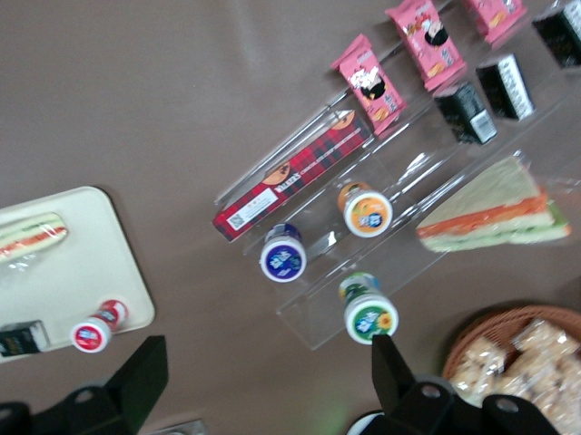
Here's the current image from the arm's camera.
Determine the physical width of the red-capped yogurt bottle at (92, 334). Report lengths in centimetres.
approx. 4.7 centimetres
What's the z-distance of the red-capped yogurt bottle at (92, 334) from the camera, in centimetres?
approx. 54.8 centimetres
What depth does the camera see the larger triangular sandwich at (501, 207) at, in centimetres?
approx. 35.4 centimetres
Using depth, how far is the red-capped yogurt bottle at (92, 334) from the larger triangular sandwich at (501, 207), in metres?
approx. 0.598 metres
